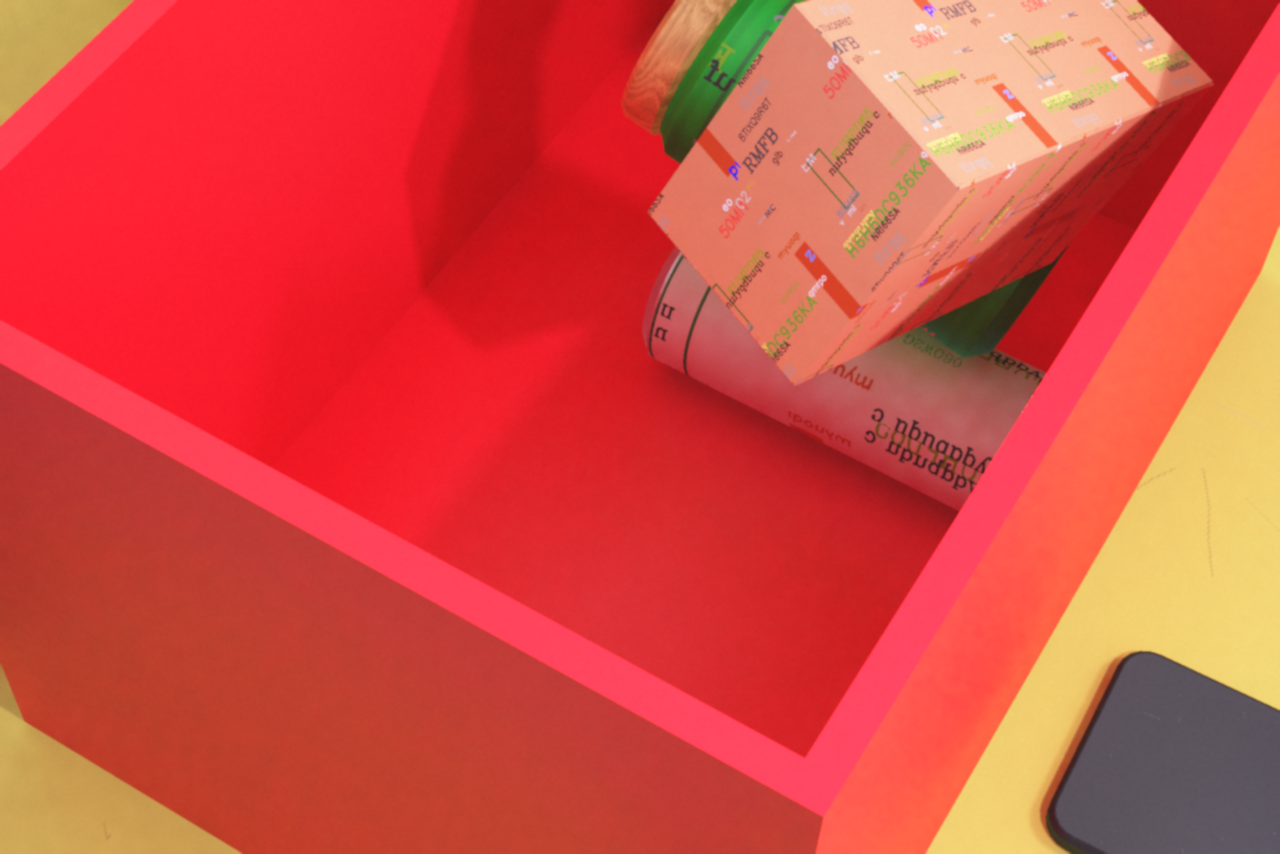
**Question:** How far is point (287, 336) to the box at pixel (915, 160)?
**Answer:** 26.2 cm.

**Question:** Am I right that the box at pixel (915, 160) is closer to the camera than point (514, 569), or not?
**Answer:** Yes.

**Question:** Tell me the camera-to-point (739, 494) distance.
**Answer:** 75.9 cm.

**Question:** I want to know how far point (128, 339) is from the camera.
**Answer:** 63.7 cm.

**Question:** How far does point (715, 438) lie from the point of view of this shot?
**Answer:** 77.2 cm.

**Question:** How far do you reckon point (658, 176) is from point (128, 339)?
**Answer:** 26.2 cm.

